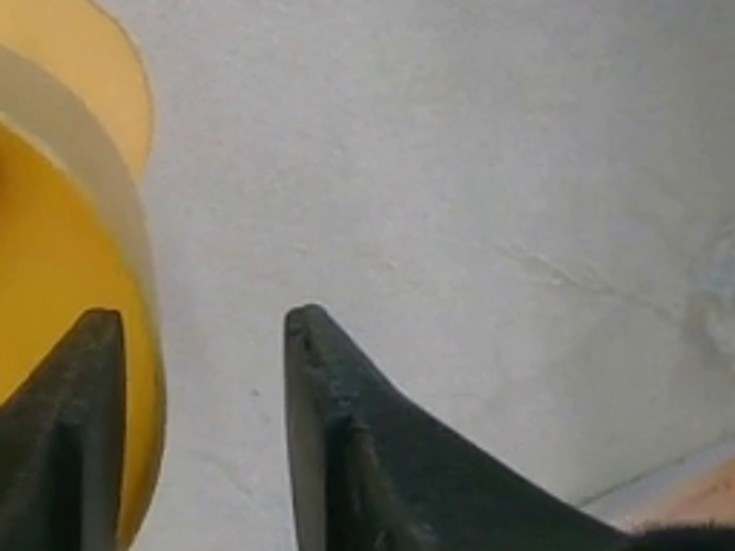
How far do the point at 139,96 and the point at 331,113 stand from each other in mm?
50

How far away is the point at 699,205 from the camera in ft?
1.043

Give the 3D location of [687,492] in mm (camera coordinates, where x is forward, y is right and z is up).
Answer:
(341, 89, -61)

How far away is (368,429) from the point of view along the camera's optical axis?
98 millimetres

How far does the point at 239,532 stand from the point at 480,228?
4.39 inches

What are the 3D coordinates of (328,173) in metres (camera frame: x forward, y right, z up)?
(0.298, -0.011, 0.027)

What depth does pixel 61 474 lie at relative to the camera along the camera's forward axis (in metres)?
0.087

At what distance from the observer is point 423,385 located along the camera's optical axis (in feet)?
1.060

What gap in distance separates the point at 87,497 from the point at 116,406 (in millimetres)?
20

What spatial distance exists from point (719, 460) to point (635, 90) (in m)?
0.111

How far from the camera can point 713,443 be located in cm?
34.4

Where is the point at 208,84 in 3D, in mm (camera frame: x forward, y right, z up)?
(284, -41, 49)

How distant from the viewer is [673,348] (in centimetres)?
33.1

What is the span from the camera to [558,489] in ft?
1.121

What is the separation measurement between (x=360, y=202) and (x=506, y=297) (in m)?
0.050

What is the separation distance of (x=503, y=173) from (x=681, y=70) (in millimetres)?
53

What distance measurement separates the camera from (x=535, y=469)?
33.8 cm

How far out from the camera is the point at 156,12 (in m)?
0.275
